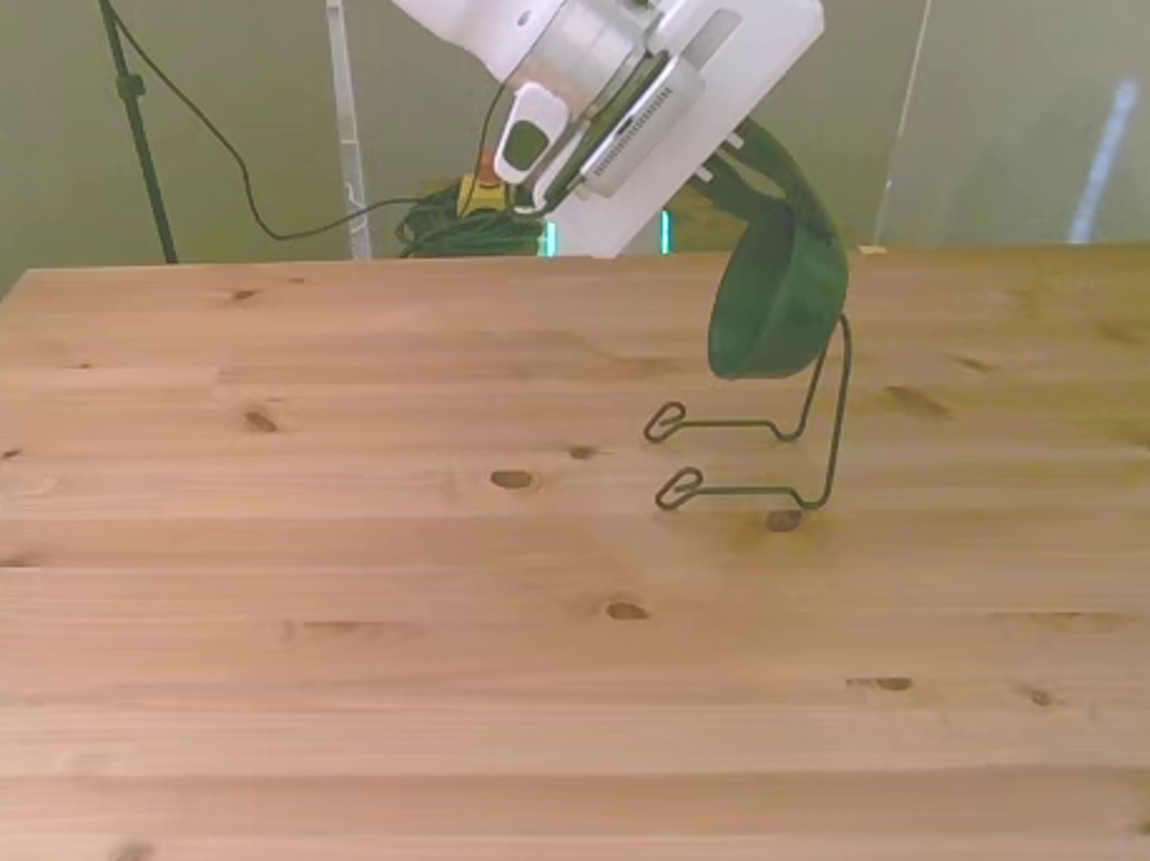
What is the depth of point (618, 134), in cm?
59.0
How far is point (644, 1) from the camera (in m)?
0.554
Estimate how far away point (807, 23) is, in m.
0.534
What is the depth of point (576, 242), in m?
0.628
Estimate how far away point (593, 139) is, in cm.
59.1
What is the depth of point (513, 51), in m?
0.548
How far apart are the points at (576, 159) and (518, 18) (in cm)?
9.8
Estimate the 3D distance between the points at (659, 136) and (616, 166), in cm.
3.1
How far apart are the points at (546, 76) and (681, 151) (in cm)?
9.6
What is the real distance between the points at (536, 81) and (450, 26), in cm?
5.6
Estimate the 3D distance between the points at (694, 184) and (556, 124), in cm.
9.7
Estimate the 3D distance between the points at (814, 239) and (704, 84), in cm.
12.4
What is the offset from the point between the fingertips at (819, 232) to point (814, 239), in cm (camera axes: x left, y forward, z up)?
0.6, -0.8, -0.5
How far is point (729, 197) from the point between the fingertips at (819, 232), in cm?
6.4
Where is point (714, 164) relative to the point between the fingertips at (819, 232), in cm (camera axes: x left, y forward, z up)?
7.1, -2.3, 3.8
